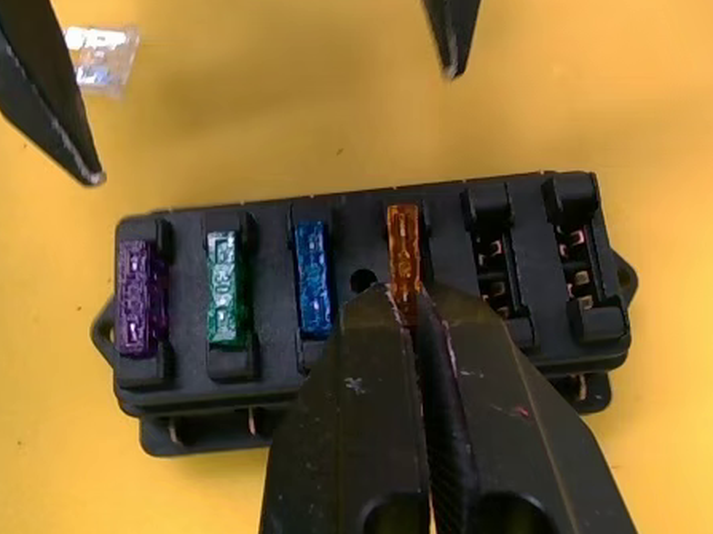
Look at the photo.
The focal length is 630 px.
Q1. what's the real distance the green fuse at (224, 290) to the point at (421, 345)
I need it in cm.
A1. 4.7 centimetres or so.

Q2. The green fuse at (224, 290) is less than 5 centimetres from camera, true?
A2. no

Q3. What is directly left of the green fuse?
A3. The purple fuse is directly to the left of the green one.

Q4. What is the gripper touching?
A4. The orange fuse

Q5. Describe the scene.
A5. A black fuse box with six slots sits on a yellow surface, with colored fuses in four slots and two slots empty on the right. Dark gripper jaws reach in from the bottom, and more dark pointed tips show at the top. A small clear object lies near the upper left.

